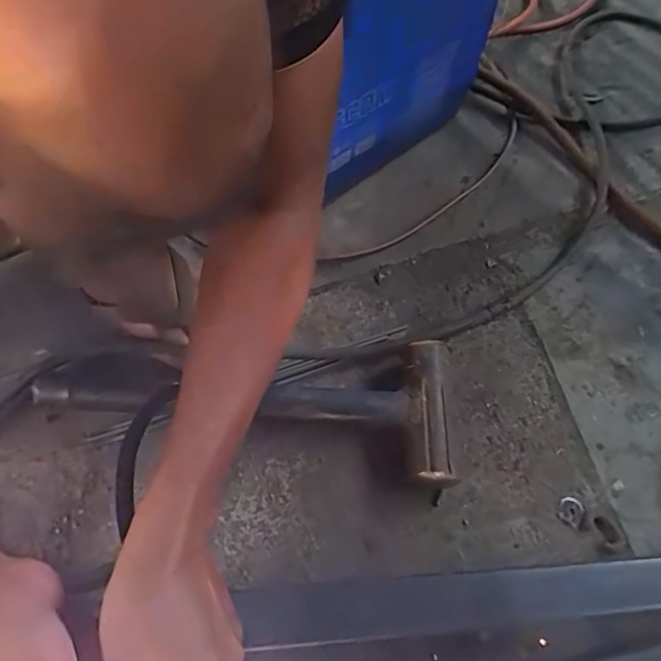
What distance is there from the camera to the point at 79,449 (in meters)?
0.46

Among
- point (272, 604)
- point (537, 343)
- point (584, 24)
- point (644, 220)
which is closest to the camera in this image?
point (272, 604)

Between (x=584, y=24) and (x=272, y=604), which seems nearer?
(x=272, y=604)

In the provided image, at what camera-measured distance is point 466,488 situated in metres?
0.46

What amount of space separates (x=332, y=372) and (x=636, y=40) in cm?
72.6

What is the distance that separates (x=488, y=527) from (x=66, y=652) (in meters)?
0.33

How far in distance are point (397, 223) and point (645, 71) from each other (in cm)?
48.5

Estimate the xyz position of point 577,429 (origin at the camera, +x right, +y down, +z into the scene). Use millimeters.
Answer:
(243, 97, 507)

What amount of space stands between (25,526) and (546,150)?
726 mm

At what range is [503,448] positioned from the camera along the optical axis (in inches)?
19.19

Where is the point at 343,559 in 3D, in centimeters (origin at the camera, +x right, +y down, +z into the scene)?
(1.1, 18.9, 42.6)

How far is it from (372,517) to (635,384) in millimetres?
311

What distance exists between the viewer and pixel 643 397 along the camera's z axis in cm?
52.5

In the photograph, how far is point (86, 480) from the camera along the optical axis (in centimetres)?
44.8

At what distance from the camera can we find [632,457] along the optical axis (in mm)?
498

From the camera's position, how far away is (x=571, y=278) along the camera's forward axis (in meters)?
0.58

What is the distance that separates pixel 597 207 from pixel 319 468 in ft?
1.57

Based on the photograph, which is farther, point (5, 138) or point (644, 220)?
point (644, 220)

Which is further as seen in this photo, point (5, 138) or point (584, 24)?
point (584, 24)

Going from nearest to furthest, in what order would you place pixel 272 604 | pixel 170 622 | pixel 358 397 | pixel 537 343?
pixel 170 622 → pixel 272 604 → pixel 358 397 → pixel 537 343

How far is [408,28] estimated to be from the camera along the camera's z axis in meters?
0.50

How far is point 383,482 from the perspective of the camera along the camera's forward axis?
455 mm

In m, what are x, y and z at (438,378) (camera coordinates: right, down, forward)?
(0.099, 0.044, 0.470)
